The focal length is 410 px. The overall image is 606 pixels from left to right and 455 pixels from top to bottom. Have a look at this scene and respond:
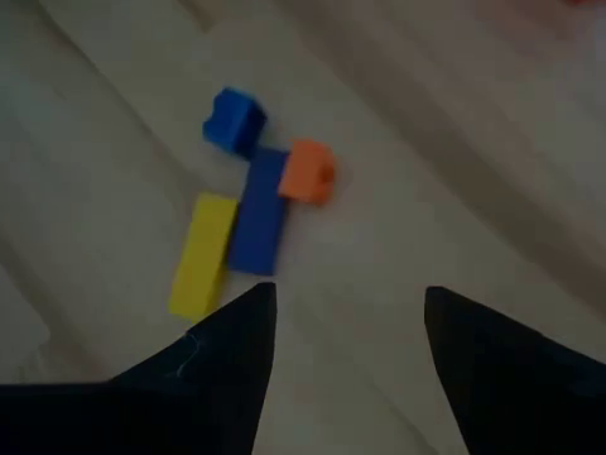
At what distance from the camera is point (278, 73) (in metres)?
0.265

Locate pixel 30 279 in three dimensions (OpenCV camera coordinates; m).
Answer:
(-0.182, 0.035, 0.279)

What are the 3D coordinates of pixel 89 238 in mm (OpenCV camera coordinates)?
(-141, 7, 275)

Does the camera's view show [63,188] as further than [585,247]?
Yes

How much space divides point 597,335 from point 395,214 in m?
0.130

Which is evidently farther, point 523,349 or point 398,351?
point 398,351

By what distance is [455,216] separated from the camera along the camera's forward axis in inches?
9.41

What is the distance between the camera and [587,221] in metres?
0.227

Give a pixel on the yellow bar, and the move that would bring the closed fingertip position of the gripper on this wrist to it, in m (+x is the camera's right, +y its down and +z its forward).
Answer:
[202,253], offset (-0.073, -0.004, 0.138)

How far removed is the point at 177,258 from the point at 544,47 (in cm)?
25.9

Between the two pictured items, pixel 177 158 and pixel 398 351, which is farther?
pixel 177 158

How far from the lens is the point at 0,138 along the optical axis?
293mm

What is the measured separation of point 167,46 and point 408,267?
215 millimetres

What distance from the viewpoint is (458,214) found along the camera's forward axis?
0.239 meters

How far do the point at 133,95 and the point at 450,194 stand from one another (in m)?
0.216

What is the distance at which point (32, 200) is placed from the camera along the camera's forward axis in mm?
285

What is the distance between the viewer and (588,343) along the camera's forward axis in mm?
221

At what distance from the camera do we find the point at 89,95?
285 millimetres
